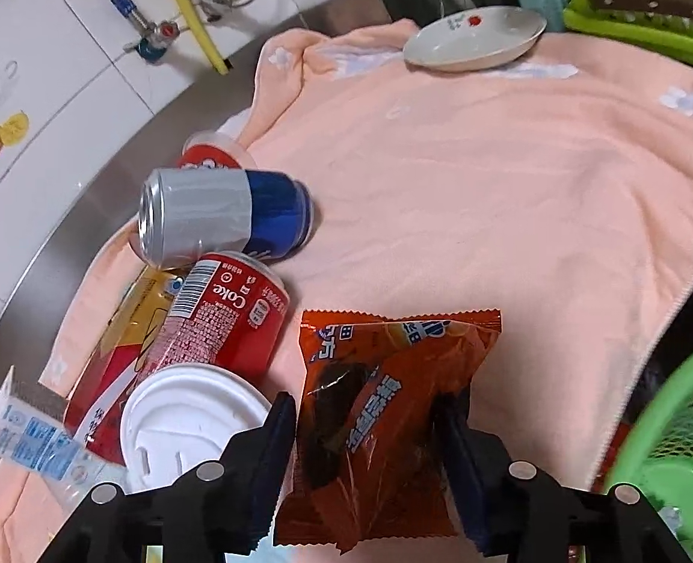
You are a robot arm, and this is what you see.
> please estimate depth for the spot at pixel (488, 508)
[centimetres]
6.5 cm
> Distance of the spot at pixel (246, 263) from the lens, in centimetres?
19.8 cm
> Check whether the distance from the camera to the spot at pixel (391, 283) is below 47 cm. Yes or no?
yes
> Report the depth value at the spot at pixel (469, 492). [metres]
0.074 m
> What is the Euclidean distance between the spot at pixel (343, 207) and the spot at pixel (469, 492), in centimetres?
23.5 cm
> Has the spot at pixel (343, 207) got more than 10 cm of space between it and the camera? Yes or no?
yes
